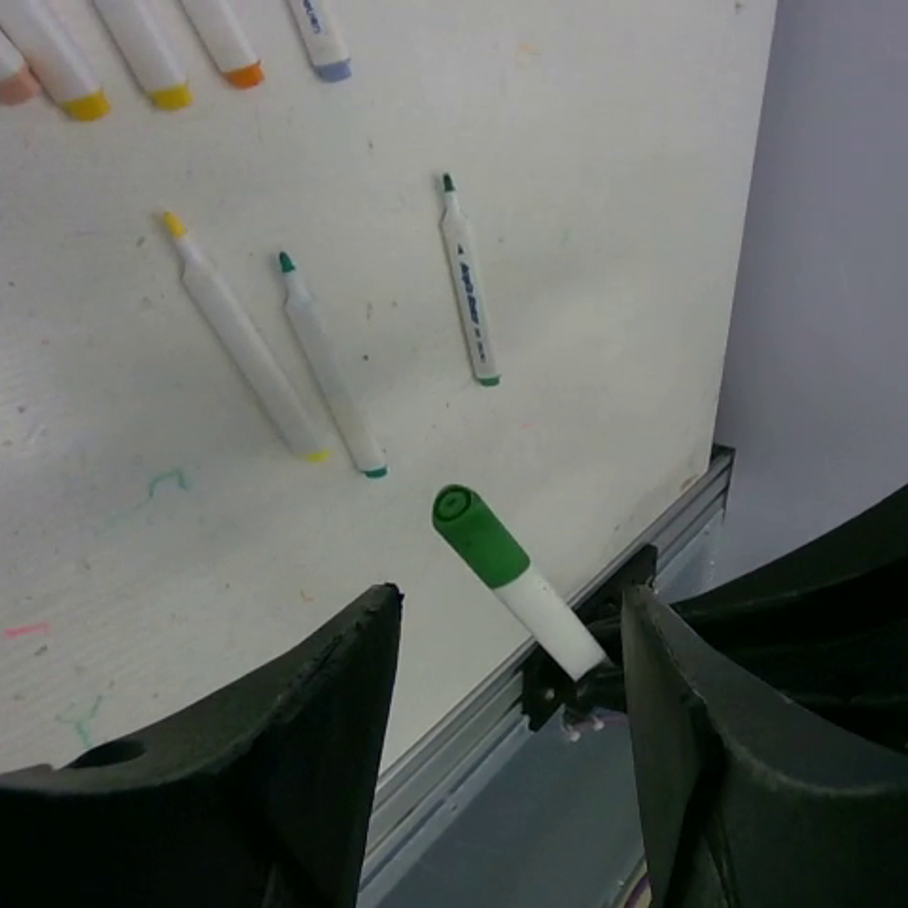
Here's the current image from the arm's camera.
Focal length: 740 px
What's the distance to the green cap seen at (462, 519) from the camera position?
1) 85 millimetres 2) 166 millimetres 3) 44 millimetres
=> 2) 166 millimetres
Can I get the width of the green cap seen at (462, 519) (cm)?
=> 1.2 centimetres
